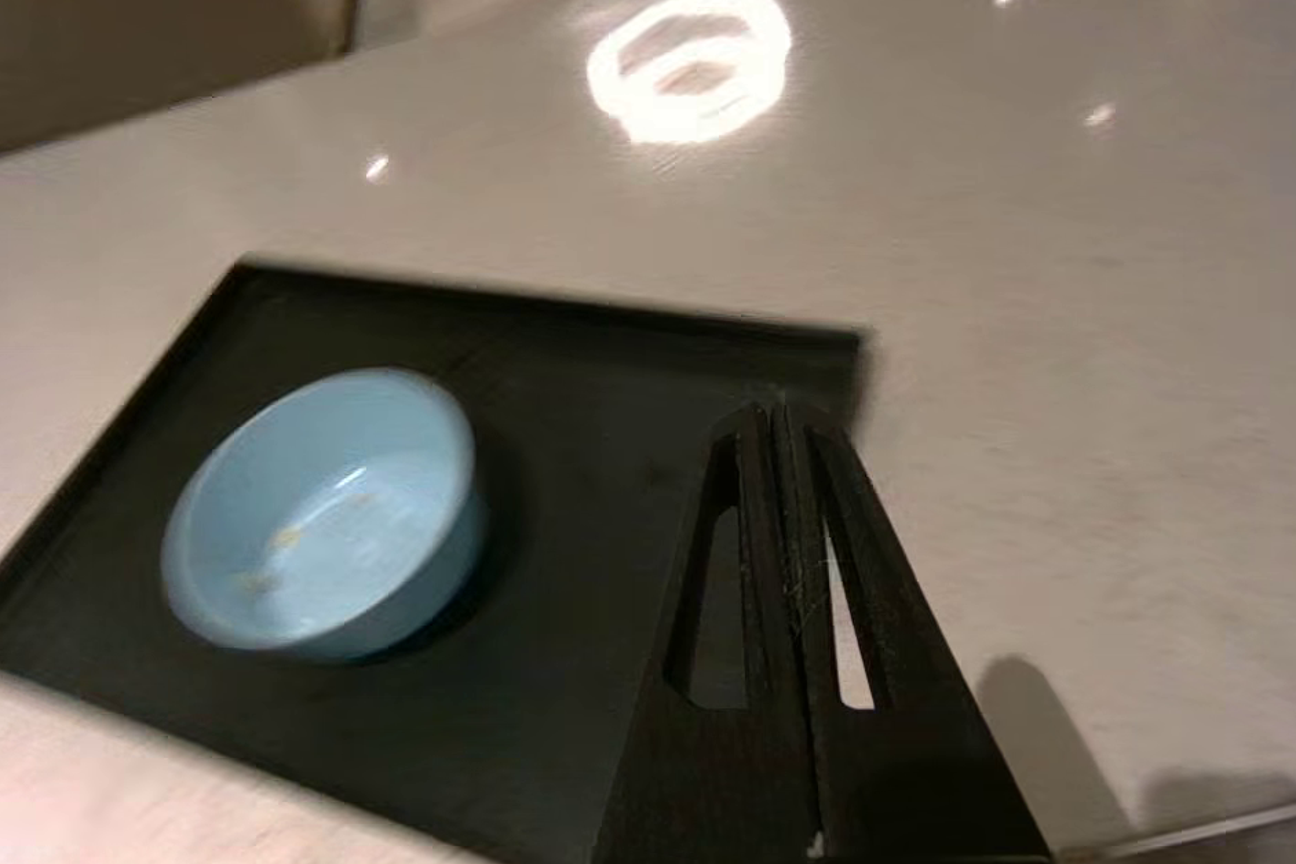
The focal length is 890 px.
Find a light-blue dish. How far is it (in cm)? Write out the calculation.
Position in the image: (327, 517)
Edge pixels: (164, 542), (476, 496)
Size in pixels = √((476 - 164)² + (542 - 496)²) = 315 px
Actual size ≈ 12.9 cm
Distance from the camera = focal length × actual size / size in pixels = 890 × 12.9 / 315 = 36.4 cm
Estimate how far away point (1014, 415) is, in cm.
37.4
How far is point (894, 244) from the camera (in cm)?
44.4
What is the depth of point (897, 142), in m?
0.488
